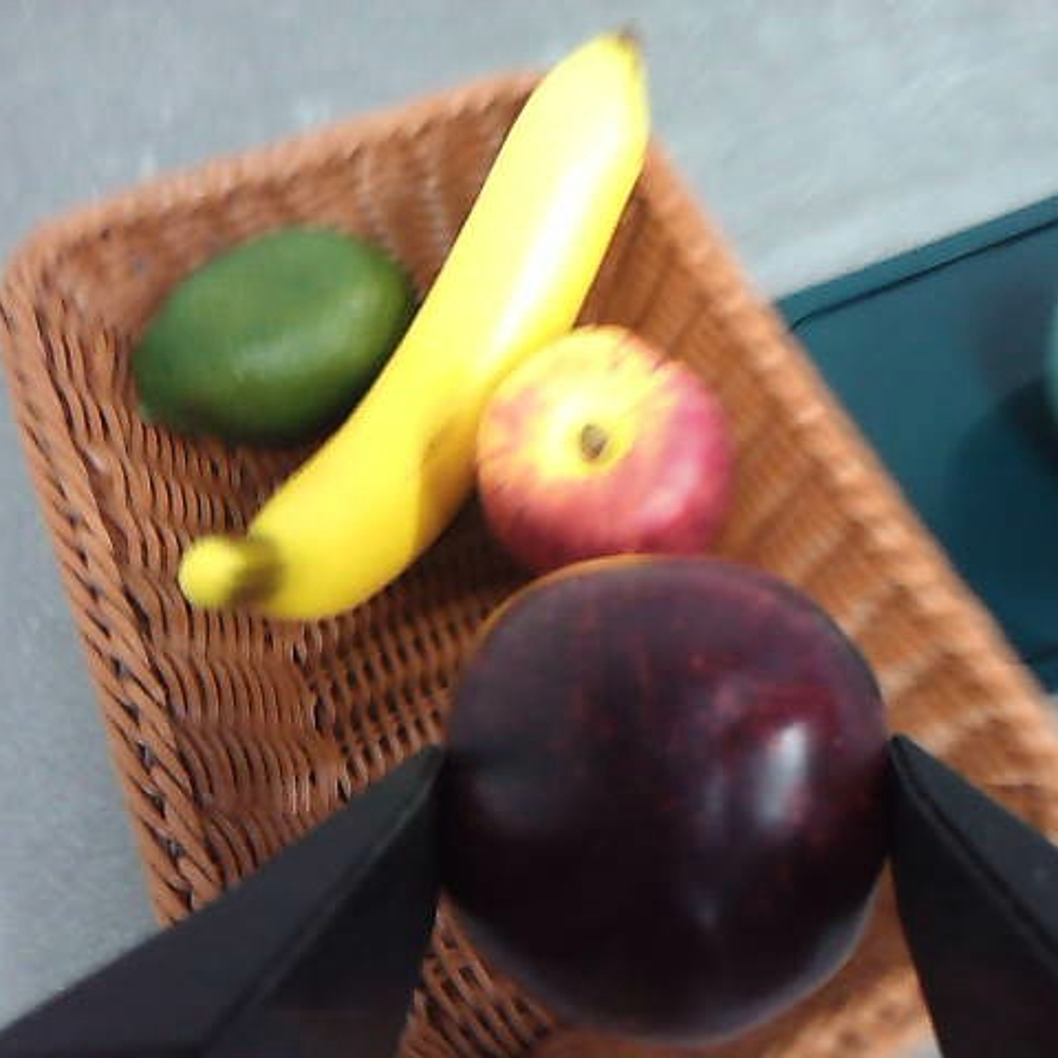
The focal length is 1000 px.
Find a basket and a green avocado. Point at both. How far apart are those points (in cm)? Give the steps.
Basket: pixel (104, 638), depth ≈ 24.1 cm
Green avocado: pixel (272, 329), depth ≈ 28.4 cm
Difference across the image ≈ 8.6 cm
Depth difference = 28.4 - 24.1 = 4.3 cm
Distance = sqrt(difference across the image^2 + depth difference^2) = sqrt(8.6^2 + 4.3^2) = 9.6 cm
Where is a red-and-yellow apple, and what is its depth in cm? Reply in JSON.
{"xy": [605, 446], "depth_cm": 25.5}
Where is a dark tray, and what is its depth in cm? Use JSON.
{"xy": [937, 474], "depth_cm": 34.0}
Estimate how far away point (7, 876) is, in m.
0.275
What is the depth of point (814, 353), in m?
0.360
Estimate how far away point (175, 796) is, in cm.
22.4
